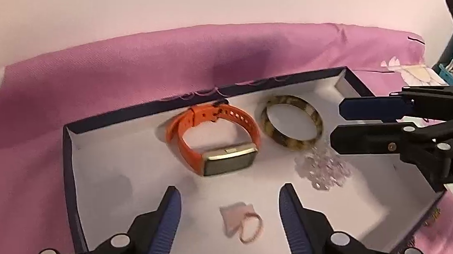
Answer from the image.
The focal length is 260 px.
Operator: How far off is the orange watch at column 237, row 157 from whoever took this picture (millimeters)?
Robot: Depth: 184 mm.
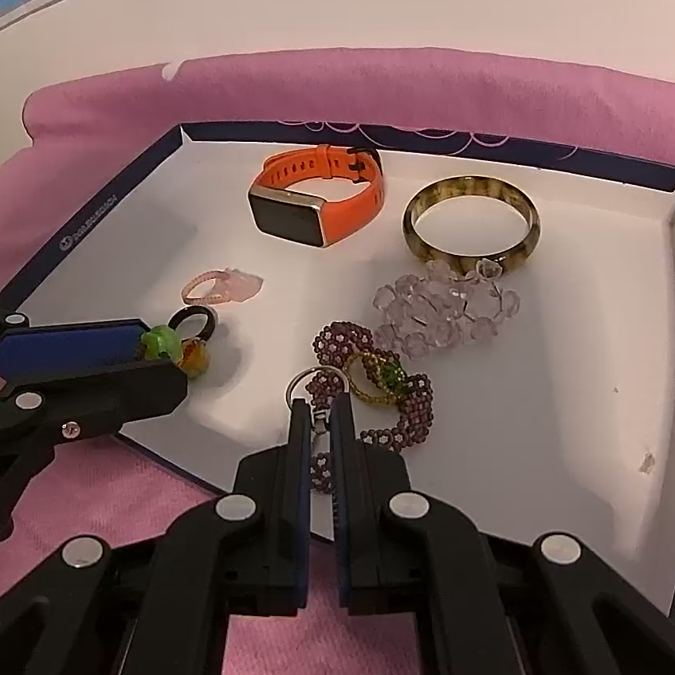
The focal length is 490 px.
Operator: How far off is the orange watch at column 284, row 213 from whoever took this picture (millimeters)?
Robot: Depth: 223 mm.
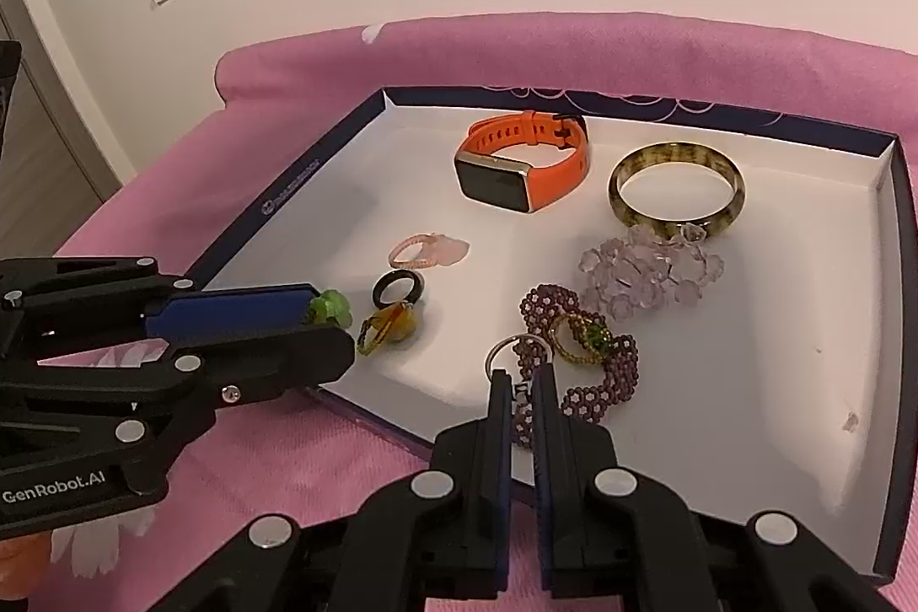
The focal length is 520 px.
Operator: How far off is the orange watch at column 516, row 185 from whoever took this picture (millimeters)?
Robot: Depth: 232 mm.
